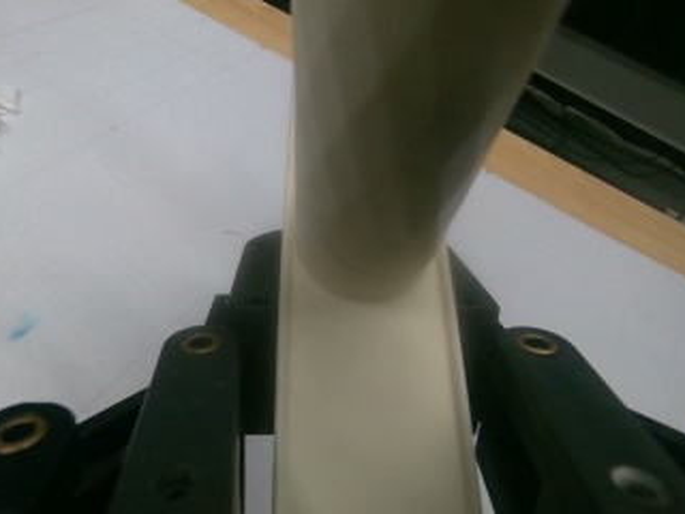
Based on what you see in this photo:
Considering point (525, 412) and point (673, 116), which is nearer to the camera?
point (525, 412)

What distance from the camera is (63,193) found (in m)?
0.232

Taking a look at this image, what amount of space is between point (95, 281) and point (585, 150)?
1.776 metres

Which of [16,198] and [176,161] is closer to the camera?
[16,198]

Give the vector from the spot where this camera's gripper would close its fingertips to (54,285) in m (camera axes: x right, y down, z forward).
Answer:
(-0.130, 0.007, 0.088)

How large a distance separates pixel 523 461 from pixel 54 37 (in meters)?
0.380

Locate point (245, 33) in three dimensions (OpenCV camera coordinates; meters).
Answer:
(-0.087, -0.199, 0.406)

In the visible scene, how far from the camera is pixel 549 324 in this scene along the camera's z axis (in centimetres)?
26.5

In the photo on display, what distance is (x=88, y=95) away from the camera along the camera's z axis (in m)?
0.283

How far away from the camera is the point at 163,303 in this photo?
21.1 cm

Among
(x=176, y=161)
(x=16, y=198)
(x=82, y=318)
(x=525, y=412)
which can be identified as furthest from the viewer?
(x=176, y=161)

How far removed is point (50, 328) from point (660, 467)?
0.687 feet

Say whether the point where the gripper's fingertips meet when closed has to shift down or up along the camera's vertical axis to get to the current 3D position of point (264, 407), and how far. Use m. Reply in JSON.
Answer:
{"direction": "down", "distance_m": 0.018}

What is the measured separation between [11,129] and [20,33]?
10.5cm

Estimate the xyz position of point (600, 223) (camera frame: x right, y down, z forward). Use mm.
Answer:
(191, -25, 362)

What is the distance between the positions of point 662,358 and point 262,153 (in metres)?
0.258

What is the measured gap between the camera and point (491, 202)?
31.8cm

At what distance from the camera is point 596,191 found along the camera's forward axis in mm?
389

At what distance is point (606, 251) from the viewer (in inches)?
12.38

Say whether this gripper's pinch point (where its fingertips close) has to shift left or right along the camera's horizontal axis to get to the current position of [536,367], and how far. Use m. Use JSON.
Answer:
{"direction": "right", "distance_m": 0.028}

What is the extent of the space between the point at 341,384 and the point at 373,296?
17 mm

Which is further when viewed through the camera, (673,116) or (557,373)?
(673,116)

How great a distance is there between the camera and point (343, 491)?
63 millimetres

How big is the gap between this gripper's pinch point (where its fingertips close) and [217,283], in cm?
12.8

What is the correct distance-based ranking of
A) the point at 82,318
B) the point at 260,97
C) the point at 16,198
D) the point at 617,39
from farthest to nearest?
the point at 617,39 > the point at 260,97 > the point at 16,198 > the point at 82,318

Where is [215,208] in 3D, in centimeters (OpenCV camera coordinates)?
(-7.1, -2.7, 25.3)

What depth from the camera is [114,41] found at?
12.74 inches
